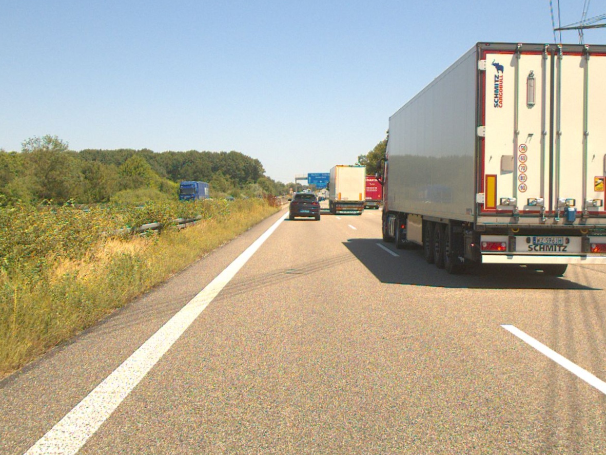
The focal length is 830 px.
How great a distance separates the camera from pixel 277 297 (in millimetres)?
12941

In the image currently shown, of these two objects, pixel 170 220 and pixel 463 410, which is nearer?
pixel 463 410

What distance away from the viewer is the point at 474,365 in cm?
778

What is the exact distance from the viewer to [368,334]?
9.41m

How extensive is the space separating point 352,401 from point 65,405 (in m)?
2.14

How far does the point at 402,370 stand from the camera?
7.49 metres

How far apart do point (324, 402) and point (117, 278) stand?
635cm

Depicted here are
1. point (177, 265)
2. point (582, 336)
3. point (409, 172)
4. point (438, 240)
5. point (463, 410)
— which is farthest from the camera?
point (409, 172)

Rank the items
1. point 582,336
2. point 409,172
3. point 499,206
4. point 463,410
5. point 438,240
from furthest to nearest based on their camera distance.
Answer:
point 409,172 > point 438,240 > point 499,206 > point 582,336 > point 463,410

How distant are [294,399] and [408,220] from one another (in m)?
17.6

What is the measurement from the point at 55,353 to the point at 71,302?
59.7 inches

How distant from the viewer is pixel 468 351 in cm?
837

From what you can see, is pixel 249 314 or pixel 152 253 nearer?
pixel 249 314

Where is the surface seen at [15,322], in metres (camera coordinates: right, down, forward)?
(-2.77, 0.87, 8.11)

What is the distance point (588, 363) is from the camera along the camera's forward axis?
7.88 meters

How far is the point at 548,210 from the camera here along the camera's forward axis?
1312 centimetres

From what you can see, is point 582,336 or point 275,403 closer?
point 275,403

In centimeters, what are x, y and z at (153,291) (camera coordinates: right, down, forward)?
(-242, 99, 1352)

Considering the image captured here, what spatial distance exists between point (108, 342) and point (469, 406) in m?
4.23

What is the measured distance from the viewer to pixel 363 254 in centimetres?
2270

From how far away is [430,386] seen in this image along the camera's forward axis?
6885 millimetres

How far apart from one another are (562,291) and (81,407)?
32.3 feet

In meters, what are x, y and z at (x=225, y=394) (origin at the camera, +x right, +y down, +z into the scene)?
(-0.61, 1.25, 6.59)
